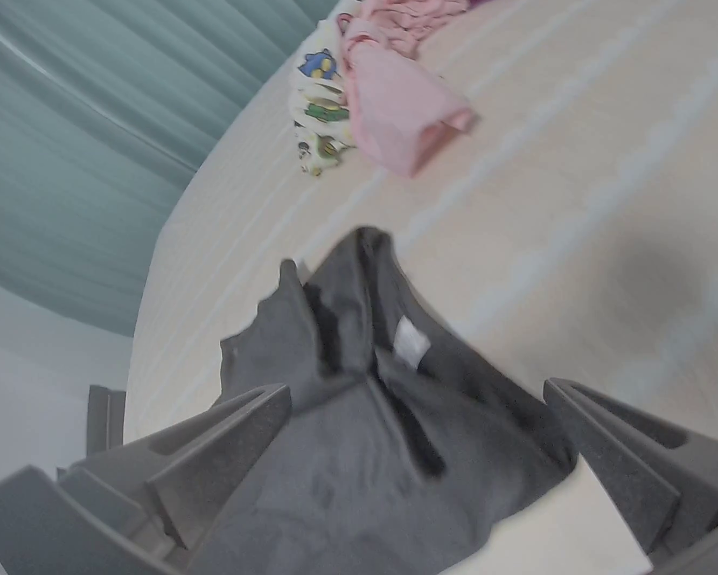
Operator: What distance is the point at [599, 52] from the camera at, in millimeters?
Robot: About 114 millimeters.
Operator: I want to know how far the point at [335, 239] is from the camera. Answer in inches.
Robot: About 9.7 inches.
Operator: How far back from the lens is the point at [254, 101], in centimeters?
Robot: About 90.3 centimeters.
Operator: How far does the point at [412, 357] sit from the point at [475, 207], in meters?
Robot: About 0.100 meters.
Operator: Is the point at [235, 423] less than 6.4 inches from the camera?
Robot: Yes.
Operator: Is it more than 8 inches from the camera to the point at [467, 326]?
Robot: No.
